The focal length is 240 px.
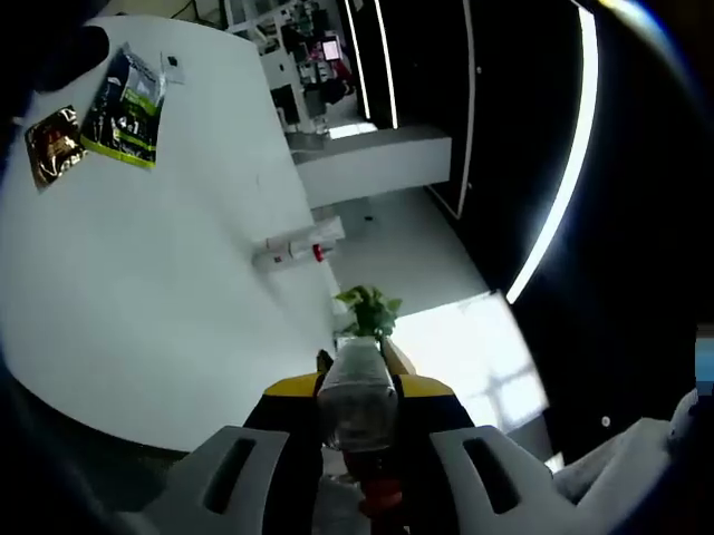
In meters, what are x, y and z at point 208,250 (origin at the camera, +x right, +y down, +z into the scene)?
(-0.212, -0.025, 0.279)

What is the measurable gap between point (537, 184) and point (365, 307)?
2215mm

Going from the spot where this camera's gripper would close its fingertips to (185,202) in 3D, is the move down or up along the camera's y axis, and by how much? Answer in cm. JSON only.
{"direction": "up", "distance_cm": 13.5}

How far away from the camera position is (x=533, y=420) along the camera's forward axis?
1.692 meters

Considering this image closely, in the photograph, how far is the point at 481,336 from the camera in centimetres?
238.7

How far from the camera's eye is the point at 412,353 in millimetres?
2367

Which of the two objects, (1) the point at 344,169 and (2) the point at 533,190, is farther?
(1) the point at 344,169

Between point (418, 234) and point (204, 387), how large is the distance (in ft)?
11.160

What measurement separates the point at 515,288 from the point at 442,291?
3.107 feet

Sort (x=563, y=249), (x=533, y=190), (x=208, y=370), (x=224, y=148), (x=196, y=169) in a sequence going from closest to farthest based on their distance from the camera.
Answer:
(x=208, y=370) → (x=196, y=169) → (x=224, y=148) → (x=563, y=249) → (x=533, y=190)

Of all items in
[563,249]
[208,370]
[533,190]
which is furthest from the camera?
[533,190]

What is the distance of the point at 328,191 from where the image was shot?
301.5 cm

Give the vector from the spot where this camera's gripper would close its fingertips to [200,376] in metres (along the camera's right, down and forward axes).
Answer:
(-0.175, 0.069, 0.073)

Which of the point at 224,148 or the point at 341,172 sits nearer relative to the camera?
the point at 224,148

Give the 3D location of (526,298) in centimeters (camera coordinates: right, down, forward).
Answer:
(211.1, 38.7, 247.2)

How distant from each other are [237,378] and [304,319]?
16.77 inches

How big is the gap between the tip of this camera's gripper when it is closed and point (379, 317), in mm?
1078

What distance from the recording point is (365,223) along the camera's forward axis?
353.6cm

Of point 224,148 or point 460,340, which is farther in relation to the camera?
point 460,340

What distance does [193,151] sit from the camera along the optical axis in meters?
0.254

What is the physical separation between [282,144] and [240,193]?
2.046 ft

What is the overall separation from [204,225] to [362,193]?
3047mm

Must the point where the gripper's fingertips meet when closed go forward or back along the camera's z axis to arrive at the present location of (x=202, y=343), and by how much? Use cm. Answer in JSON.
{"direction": "forward", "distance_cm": 9.7}

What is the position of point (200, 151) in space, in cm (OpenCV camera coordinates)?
(-25.1, -18.3, 27.4)

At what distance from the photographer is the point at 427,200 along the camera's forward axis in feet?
12.588

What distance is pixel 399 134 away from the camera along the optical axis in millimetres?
2882

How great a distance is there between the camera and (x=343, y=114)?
4.657 meters
